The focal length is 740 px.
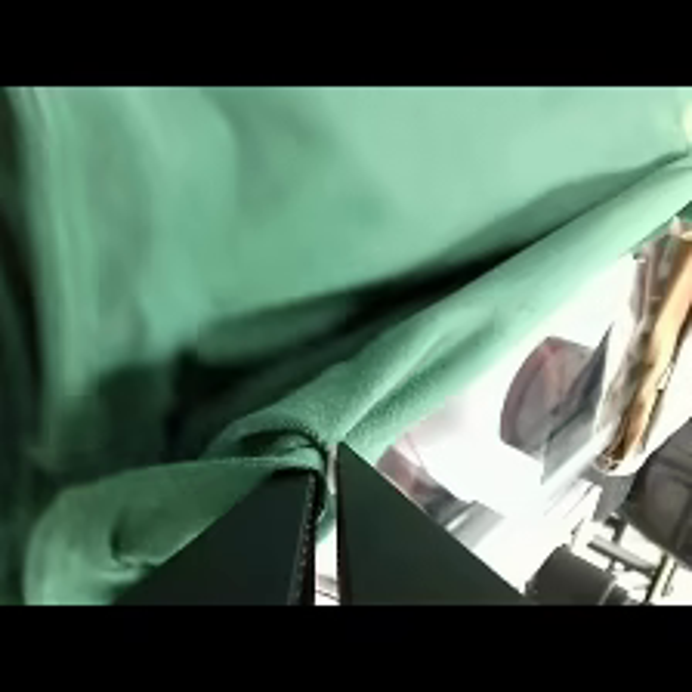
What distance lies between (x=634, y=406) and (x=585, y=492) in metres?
0.128

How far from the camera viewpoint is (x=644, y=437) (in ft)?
3.254

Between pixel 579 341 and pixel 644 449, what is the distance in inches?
15.71

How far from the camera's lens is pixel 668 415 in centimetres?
99.4

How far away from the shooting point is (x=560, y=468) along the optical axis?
0.804 metres

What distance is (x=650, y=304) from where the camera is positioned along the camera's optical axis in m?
0.846

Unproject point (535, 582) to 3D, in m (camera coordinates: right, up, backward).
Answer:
(0.230, -0.242, -0.800)

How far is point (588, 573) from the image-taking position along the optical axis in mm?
799

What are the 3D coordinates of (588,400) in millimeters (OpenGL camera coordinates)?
(285, -45, -794)

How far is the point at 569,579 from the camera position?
793mm

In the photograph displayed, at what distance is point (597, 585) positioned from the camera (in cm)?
78.3

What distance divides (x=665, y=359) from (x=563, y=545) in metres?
0.273

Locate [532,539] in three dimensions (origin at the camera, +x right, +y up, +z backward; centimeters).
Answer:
(21.7, -18.7, -76.6)

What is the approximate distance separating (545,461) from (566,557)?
14.5 centimetres

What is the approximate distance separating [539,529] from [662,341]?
29.8cm

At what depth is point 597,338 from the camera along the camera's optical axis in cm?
73.3

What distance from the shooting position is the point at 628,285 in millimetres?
752
